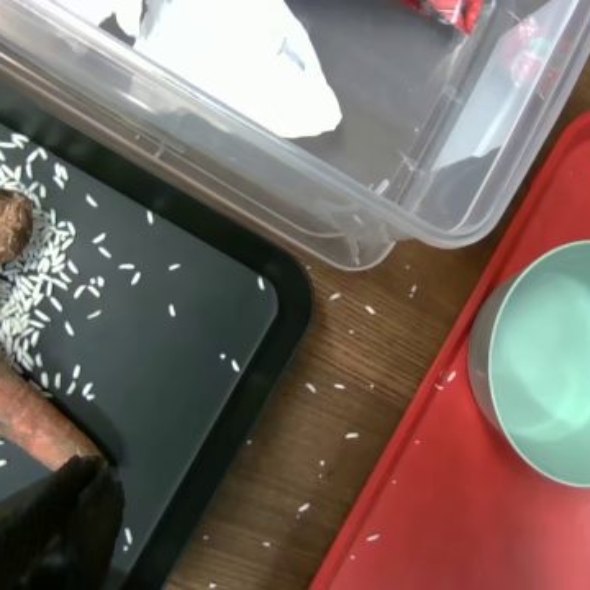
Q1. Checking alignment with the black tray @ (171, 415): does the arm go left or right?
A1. left

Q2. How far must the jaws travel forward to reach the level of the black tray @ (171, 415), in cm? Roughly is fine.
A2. about 12 cm

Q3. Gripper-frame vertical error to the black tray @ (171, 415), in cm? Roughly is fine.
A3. 8 cm down

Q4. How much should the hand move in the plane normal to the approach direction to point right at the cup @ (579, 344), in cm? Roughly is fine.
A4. 12 cm right and 9 cm down

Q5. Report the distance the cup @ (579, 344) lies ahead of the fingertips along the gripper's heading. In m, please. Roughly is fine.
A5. about 0.19 m

